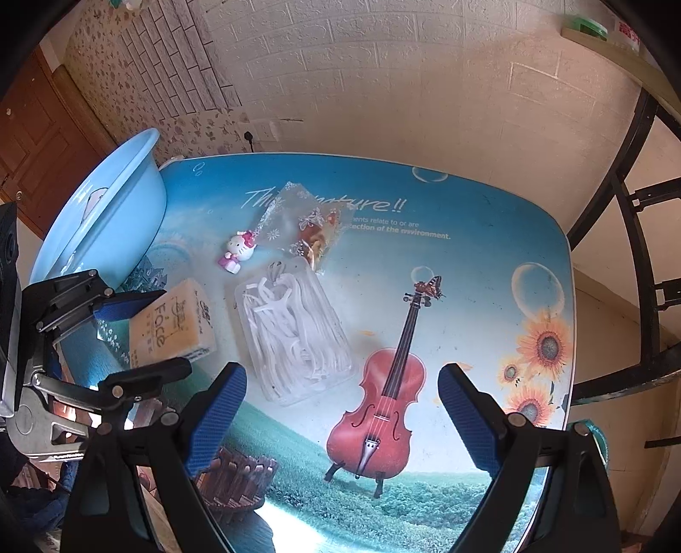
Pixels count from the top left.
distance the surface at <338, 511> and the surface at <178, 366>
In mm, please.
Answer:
124 mm.
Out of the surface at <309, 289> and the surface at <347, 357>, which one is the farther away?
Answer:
The surface at <309, 289>.
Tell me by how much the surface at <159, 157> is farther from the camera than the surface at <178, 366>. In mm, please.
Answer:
1103 mm.
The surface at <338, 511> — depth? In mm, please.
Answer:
110 mm.
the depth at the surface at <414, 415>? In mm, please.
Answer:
132 mm.
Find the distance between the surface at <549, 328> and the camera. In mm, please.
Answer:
137 mm.
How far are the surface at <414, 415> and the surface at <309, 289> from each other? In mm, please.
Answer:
98 mm.
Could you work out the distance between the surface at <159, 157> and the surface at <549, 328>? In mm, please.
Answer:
1953 mm.
